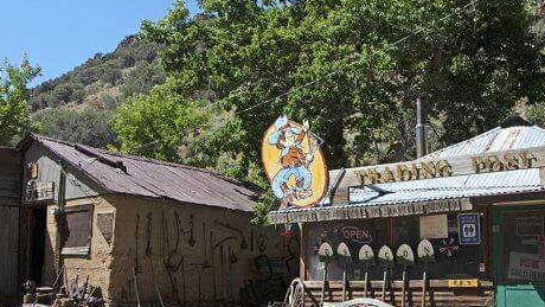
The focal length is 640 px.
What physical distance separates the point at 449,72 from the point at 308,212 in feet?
31.1

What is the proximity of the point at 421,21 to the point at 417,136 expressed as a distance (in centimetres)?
541

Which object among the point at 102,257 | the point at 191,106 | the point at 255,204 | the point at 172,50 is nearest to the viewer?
the point at 102,257

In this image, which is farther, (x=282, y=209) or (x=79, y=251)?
(x=79, y=251)

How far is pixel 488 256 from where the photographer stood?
9.96 meters

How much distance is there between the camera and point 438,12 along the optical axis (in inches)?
713

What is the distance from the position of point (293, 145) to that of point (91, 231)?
648 cm

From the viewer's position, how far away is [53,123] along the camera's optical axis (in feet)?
176

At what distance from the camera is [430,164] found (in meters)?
10.6

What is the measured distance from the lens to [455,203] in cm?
969

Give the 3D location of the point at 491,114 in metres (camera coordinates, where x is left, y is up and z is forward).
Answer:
(-6.58, 1.18, 18.89)

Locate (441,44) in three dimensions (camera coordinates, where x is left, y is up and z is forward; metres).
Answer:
(-5.04, 3.25, 18.82)

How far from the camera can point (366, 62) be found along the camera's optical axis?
18314mm

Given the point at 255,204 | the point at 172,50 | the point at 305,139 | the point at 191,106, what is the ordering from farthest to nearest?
1. the point at 191,106
2. the point at 172,50
3. the point at 255,204
4. the point at 305,139

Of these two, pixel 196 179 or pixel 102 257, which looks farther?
pixel 196 179

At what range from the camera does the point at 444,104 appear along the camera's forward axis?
19648 millimetres

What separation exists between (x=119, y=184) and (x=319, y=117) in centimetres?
677

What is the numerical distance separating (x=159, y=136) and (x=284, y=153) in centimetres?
2368

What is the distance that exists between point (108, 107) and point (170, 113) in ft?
105

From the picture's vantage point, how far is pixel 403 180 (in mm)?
11073

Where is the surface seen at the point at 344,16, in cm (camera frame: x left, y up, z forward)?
(-220, 420, 1949)

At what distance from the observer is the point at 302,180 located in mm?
11712

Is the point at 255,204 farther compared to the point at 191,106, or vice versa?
the point at 191,106
